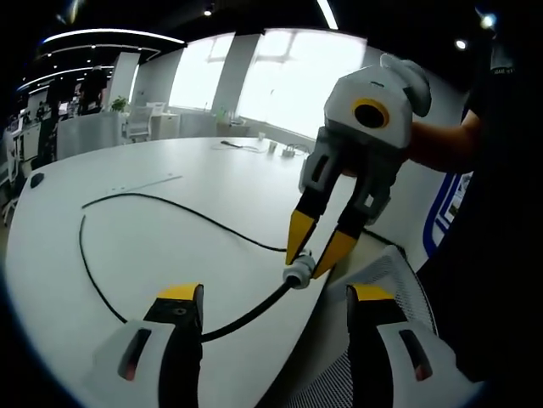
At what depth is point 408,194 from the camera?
2009 mm

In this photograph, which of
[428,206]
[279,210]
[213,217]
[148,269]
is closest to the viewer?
[148,269]

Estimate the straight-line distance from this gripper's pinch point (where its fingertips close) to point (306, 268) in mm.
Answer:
37

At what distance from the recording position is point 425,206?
191.1cm

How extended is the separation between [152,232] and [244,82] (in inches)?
128.20

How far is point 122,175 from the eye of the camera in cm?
47.5

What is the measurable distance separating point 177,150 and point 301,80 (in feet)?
7.843

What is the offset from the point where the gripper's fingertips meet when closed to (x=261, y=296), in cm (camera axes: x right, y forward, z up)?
(-2.6, 17.3, -9.8)

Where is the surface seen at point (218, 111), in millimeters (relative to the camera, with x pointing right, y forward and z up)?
(-1071, 2991, 1823)

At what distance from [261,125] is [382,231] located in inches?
100.33

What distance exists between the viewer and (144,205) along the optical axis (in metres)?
0.392

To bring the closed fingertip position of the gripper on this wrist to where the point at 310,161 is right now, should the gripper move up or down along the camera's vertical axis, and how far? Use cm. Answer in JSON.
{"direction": "up", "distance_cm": 10.1}

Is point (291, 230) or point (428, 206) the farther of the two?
point (428, 206)

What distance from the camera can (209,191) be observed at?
56.2cm

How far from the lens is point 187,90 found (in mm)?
3255

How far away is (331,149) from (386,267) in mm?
217

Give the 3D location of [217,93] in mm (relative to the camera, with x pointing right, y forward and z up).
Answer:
(-1126, 2937, 2241)

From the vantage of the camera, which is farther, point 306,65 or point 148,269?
point 306,65

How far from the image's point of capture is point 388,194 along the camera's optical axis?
0.137 metres

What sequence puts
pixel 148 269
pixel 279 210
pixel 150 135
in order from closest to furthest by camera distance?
pixel 148 269 → pixel 279 210 → pixel 150 135

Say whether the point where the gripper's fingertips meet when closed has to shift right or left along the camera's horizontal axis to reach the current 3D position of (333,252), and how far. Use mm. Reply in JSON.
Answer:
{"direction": "right", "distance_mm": 47}

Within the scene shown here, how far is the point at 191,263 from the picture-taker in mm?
302

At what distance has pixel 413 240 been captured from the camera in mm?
2028

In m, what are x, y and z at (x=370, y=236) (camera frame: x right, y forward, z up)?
(1.449, 2.414, -0.449)

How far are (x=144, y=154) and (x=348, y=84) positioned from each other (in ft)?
3.098

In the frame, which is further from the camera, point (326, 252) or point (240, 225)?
point (240, 225)

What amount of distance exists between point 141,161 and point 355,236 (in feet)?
2.751
